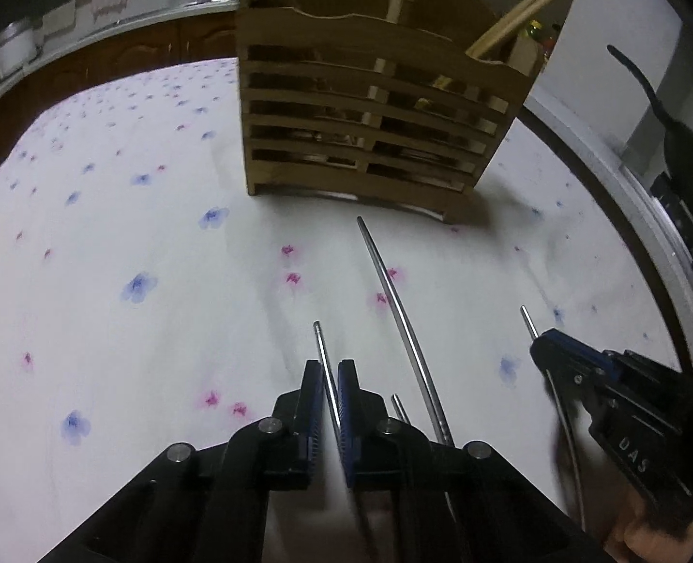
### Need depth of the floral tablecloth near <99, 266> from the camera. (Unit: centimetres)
12.5 cm

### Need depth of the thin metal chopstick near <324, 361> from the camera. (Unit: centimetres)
12.7 cm

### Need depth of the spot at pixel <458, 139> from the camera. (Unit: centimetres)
14.6 cm

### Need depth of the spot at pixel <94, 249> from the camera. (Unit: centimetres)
12.9 cm

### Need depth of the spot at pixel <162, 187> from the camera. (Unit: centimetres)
16.5 cm

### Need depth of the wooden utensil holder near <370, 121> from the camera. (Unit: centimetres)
13.6 cm

